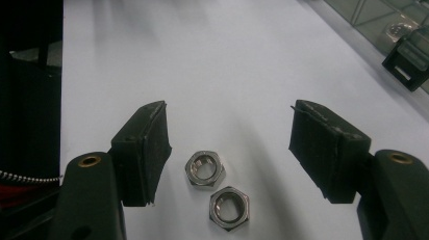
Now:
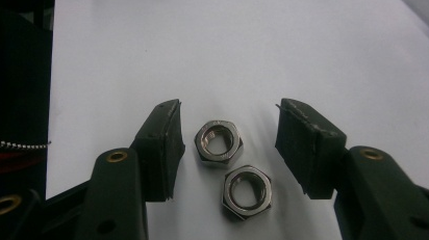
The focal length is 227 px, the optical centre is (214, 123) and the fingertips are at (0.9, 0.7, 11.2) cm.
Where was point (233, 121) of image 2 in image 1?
[218, 150]
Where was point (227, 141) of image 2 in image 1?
[212, 168]
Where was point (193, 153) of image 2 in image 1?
[184, 179]
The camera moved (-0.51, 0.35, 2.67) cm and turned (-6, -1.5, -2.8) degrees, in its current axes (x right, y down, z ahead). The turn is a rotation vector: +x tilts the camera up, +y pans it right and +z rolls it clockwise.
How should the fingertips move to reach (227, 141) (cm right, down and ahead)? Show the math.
Match in image 1: (212, 168)
Lens distortion: small
Corrected for the turn = (212, 168) rotated by (6, 1.5, 2.8) degrees = (216, 144)
Disparity in x = 216 − 227 = -11 px
Pixels from centre = 216 − 214 = 2 px
Depth = (focal length × move right − pixels from centre × move ahead) ÷ disparity = (227 × (-0.51) − 2 × 2.67) ÷ (-11) = (-115.77 − 5.34) ÷ (-11) = -121.11 ÷ (-11) = 11.0 cm
Right of the camera = (x − centre x) × depth ÷ focal length = (227 − 214) × 11.0 ÷ 227 = 0.6 cm
Down from the camera = (y − centre y) × depth ÷ focal length = (141 − 123) × 11.0 ÷ 227 = 0.9 cm
From the fingertips = (right, down, depth) − fingertips = (0.6, 0.9, 11.0) − (0.9, 0.7, 11.2) = (-0.3, 0.2, -0.2) cm
Is that point where the fingertips would close? yes
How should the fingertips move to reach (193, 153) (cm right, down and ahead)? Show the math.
Match in image 1: (184, 179)
Lens distortion: small
Corrected for the turn = (184, 179) rotated by (6, 1.5, 2.8) degrees = (188, 153)
Disparity in x = 188 − 193 = -5 px, too small to triangulate
Depth by eye ≈ 11.8 cm
Right of the camera = (x − centre x) × depth ÷ focal length = (193 − 214) × 11.8 ÷ 227 = -1.1 cm
Down from the camera = (y − centre y) × depth ÷ focal length = (153 − 123) × 11.8 ÷ 227 = 1.6 cm
From the fingertips = (right, down, depth) − fingertips = (-1.1, 1.6, 11.8) − (0.9, 0.7, 11.2) = (-2.0, 0.9, 0.6) cm
Is that point where the fingertips would close? maybe
